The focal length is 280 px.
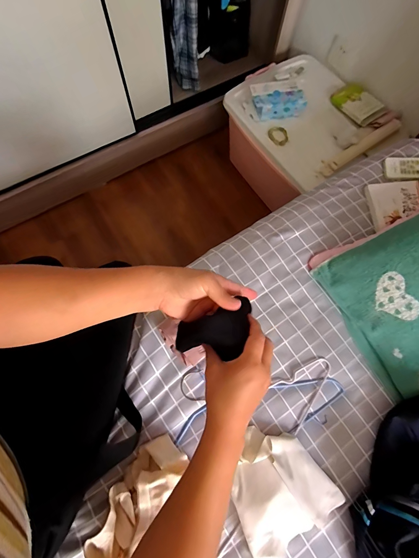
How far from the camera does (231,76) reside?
4.054 ft

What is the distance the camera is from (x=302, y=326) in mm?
587

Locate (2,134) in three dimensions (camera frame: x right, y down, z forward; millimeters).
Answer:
(-654, -458, 894)

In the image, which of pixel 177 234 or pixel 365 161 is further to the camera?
pixel 177 234

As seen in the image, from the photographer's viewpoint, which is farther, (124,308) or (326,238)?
(326,238)

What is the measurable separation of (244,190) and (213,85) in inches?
18.64

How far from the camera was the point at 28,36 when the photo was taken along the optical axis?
78.5 cm

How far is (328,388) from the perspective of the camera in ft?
1.83

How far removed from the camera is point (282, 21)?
108.8 cm

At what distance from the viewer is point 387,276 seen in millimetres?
550

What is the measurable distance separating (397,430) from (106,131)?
1241 mm

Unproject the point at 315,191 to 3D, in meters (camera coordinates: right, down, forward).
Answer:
(0.265, -0.218, 0.704)

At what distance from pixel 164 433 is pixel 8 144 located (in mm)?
1007

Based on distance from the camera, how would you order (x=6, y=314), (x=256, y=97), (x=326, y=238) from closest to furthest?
(x=6, y=314) < (x=326, y=238) < (x=256, y=97)

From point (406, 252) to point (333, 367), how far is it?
0.27 meters

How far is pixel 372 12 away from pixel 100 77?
36.22 inches

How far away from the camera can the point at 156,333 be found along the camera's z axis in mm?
544

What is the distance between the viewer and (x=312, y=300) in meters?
0.61

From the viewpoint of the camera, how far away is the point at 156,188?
3.985 ft

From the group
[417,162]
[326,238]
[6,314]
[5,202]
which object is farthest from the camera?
[5,202]

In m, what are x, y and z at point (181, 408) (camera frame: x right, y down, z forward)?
(-0.053, 0.241, 0.528)

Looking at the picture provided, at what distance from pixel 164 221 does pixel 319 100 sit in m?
0.72

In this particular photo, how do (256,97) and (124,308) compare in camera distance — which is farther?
(256,97)
